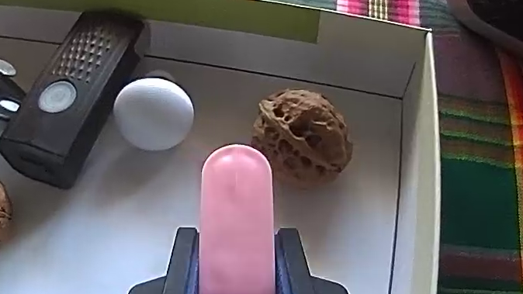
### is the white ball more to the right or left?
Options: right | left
left

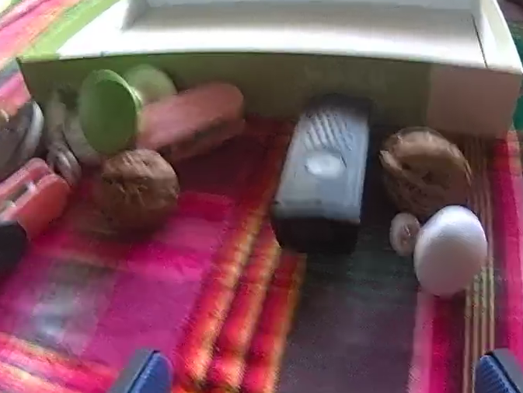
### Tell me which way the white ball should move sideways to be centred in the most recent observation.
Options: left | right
left

